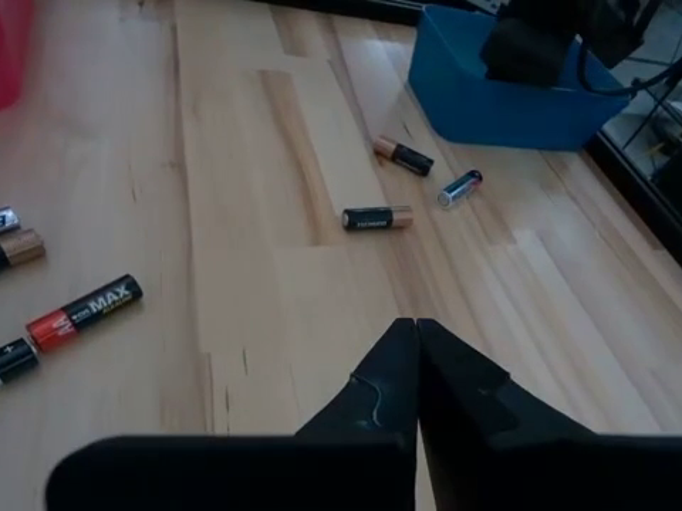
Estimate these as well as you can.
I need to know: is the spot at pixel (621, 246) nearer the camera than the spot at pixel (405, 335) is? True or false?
False

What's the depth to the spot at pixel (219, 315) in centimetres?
24.7

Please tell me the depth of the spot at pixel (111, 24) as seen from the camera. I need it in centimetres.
39.7

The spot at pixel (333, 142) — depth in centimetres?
36.7

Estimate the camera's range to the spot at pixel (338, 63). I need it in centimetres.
45.1

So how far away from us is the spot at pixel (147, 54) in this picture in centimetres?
38.3

